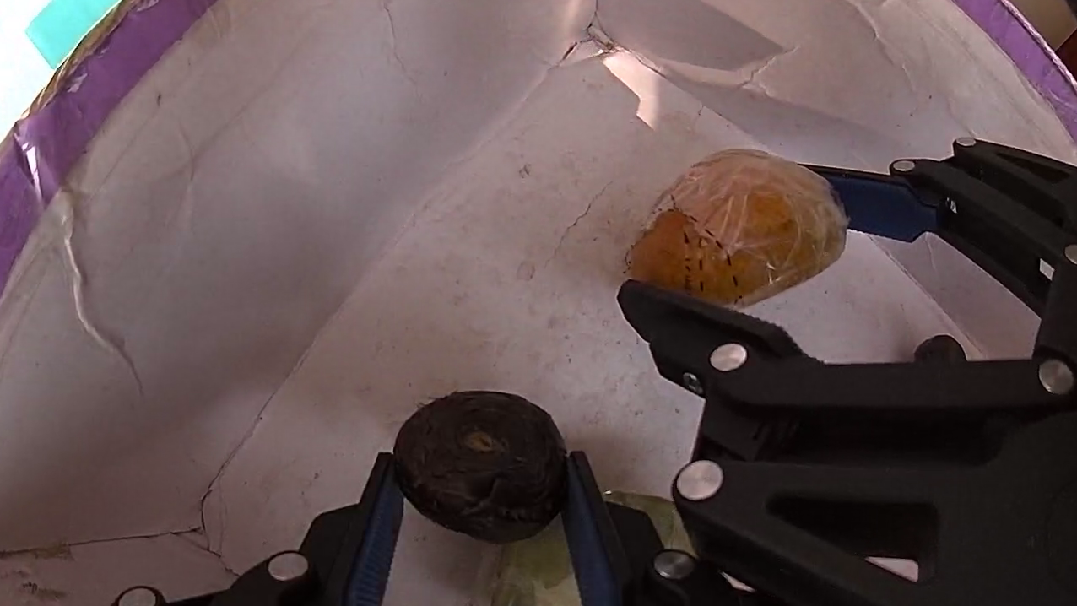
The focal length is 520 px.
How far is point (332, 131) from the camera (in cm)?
11.6
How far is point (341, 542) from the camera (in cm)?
8.1
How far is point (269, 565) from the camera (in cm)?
7.2
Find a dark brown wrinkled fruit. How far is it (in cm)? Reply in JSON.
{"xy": [478, 457], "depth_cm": 10.4}
